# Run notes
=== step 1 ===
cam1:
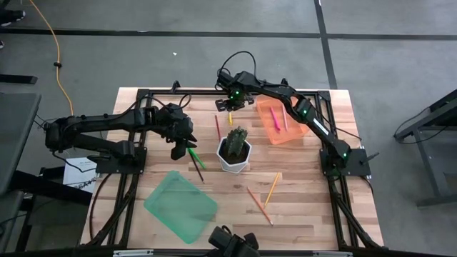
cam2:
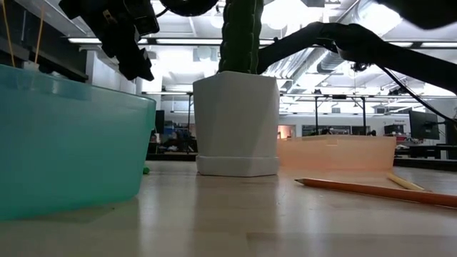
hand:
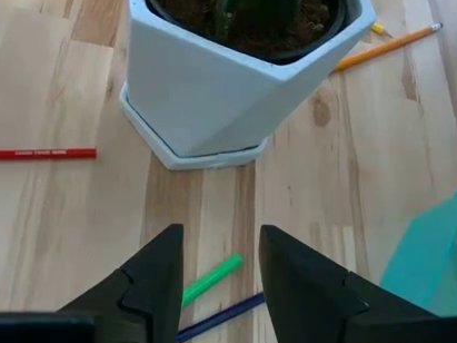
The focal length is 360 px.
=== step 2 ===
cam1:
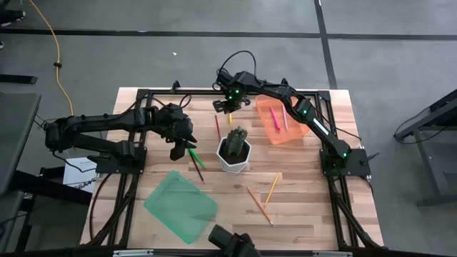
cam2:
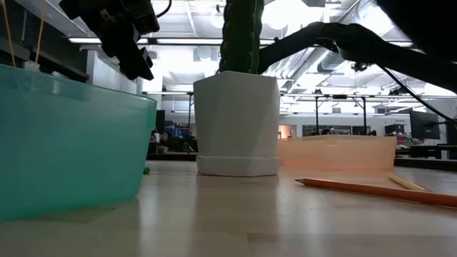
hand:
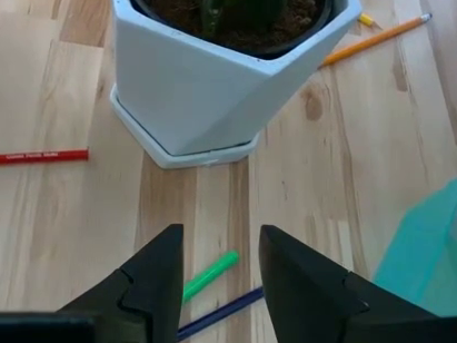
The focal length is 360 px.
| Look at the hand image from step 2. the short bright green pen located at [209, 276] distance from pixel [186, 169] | 9 centimetres |
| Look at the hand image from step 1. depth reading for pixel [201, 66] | 17 centimetres |
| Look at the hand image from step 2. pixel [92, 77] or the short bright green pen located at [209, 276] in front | The short bright green pen located at [209, 276] |
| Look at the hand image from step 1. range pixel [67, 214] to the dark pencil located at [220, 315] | 13 centimetres |
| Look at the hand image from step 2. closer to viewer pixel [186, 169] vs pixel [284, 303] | Pixel [284, 303] |
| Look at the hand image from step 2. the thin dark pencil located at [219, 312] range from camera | 25 centimetres |
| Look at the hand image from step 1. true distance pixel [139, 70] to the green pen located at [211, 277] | 15 centimetres |
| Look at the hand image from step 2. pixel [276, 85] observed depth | 19 centimetres |
